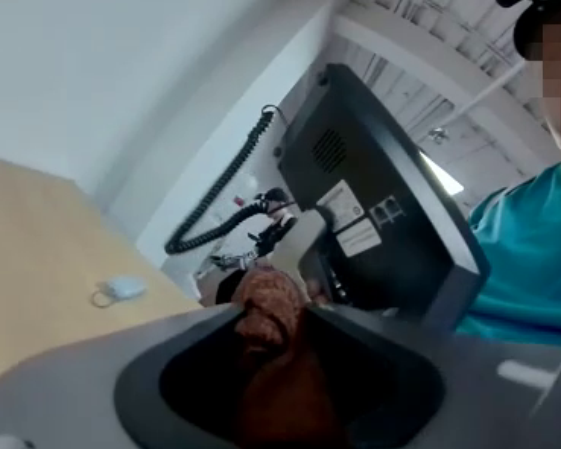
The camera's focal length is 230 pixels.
Let me check the distance from the cloth @ (269,341) to the black monitor @ (383,209). Answer in a sentence.
The straight-line distance between the cloth @ (269,341) and the black monitor @ (383,209) is 9.6 cm.
I'd like the distance from the camera to the cloth @ (269,341). Answer in a sentence.
The distance between the lens and the cloth @ (269,341) is 9.5 cm.
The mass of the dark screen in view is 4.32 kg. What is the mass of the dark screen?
The dark screen has a mass of 4.32 kg.
For the log: distance between the surface at (171,110) and the surface at (278,89)? Answer in a sentence.
The surface at (278,89) lies at a distance from the surface at (171,110) of about 70.7 cm.
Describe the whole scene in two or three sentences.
A tilted indoor view shows the back of a dark screen with labels on it, a black coiled cable hanging near a white wall, and a light wooden surface on the left with a small pale object on it. A reddish-brown item sits between the dark gripper parts at the bottom. Part of a person is visible on the right, beneath a white ceiling with a bright light.
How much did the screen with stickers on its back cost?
Can't tell from a photo.
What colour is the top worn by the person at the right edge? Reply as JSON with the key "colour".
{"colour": "teal"}
